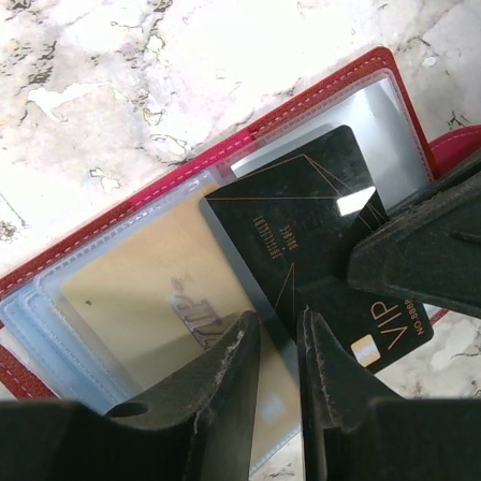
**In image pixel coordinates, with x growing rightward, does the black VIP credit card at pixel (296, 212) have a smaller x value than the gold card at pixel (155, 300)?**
no

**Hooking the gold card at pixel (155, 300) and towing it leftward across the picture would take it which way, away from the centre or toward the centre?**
away from the centre

